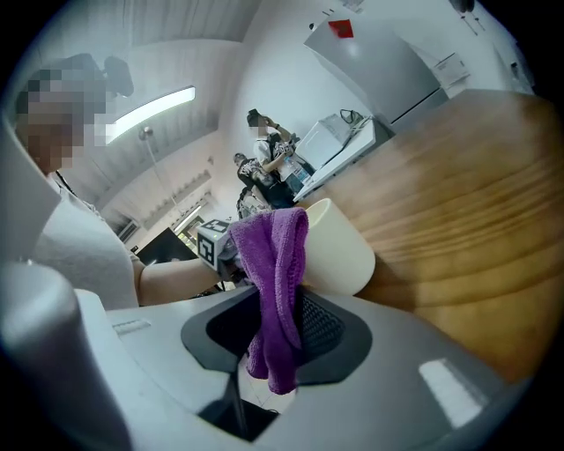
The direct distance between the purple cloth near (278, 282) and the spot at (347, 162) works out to 0.66 m.
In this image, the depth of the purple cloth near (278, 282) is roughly 0.08 m.
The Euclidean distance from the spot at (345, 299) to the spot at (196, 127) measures 3.33 m.
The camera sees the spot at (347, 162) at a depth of 0.56 m.
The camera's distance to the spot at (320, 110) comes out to 1.33 m.
